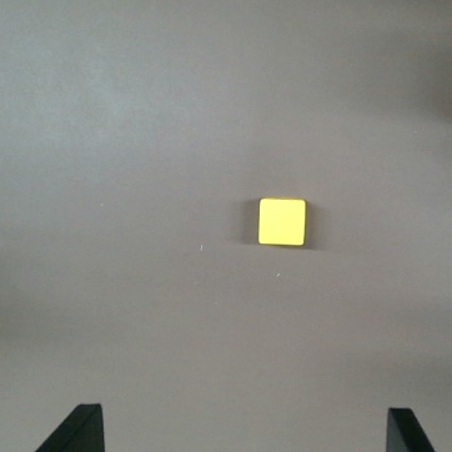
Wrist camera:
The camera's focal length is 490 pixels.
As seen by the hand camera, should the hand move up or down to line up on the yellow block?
up
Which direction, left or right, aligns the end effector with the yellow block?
right
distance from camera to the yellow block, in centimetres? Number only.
52.9
